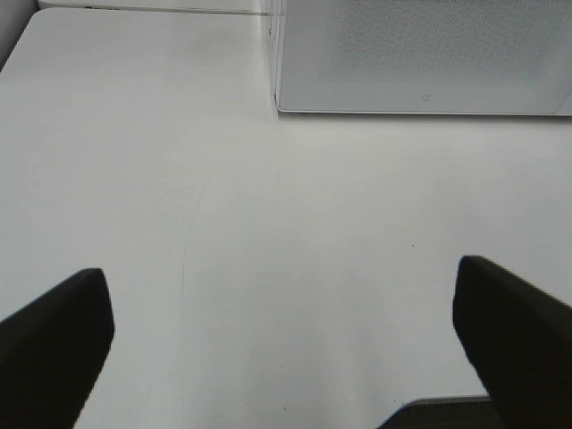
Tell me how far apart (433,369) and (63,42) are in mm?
614

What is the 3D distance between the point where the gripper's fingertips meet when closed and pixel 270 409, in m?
0.244

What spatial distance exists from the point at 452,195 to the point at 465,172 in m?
0.041

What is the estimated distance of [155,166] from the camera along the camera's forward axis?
479 mm

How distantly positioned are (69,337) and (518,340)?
0.098m

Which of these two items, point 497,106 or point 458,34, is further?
point 497,106

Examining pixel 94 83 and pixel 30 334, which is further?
pixel 94 83

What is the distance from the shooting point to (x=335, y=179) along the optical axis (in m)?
0.484

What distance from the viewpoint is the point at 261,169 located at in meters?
0.487

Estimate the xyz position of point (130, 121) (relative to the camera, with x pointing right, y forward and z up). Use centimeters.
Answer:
(-18.2, 52.4, 8.6)

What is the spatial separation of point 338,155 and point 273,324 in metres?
0.220

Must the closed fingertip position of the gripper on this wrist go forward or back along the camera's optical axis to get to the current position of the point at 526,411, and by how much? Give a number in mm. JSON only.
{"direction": "back", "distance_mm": 28}

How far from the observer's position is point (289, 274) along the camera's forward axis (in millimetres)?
403

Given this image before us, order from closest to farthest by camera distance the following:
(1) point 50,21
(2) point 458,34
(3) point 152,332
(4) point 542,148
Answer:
(3) point 152,332 < (2) point 458,34 < (4) point 542,148 < (1) point 50,21

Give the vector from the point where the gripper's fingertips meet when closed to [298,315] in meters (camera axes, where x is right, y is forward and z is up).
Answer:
(0.012, 0.257, -0.071)

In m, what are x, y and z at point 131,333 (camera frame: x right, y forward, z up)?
(-0.123, 0.359, -0.112)

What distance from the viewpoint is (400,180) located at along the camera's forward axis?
1.601 feet

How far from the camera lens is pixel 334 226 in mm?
442

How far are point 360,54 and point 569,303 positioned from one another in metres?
0.315

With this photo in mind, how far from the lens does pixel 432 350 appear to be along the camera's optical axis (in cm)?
36.6

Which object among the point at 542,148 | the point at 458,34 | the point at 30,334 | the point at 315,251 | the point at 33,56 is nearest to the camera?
the point at 30,334

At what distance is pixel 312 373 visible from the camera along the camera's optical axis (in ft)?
1.141

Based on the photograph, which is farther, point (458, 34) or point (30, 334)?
point (458, 34)

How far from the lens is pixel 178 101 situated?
1.817ft

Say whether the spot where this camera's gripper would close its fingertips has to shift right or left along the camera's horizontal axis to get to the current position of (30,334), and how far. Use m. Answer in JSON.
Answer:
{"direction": "left", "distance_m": 0.049}

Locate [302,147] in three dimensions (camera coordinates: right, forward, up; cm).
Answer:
(2.1, 51.3, 5.5)

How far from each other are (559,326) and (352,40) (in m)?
0.427
